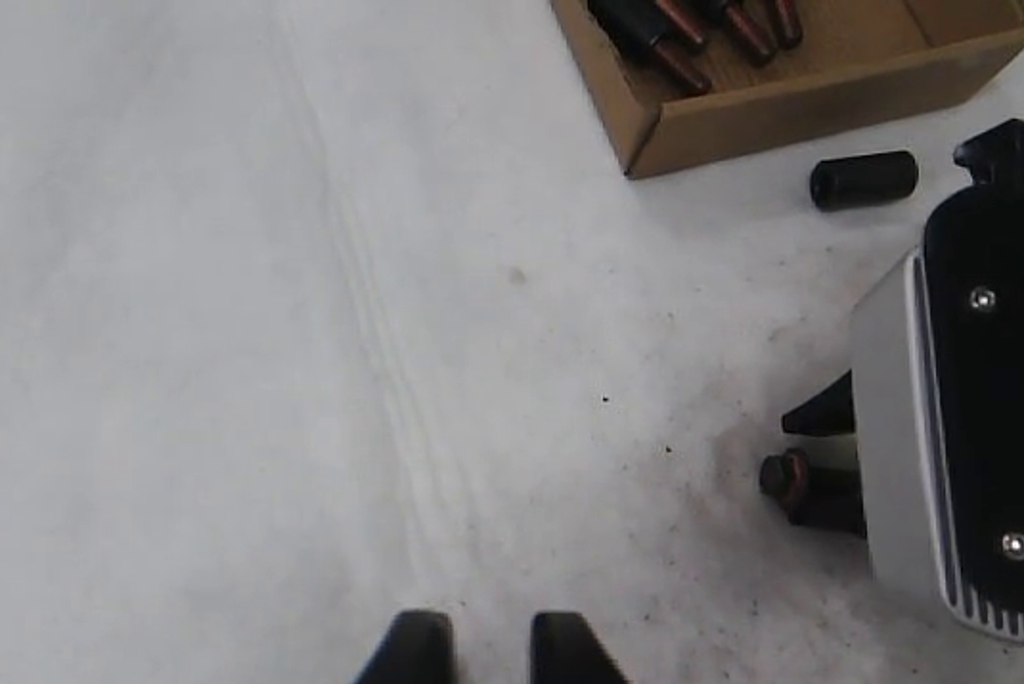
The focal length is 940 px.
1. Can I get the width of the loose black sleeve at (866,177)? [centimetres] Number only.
1.9
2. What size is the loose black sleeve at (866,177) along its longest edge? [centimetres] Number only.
3.8
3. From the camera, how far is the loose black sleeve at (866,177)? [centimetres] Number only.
34.7
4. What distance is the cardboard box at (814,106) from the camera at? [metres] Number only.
0.346
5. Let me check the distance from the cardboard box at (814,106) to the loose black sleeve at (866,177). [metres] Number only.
0.032
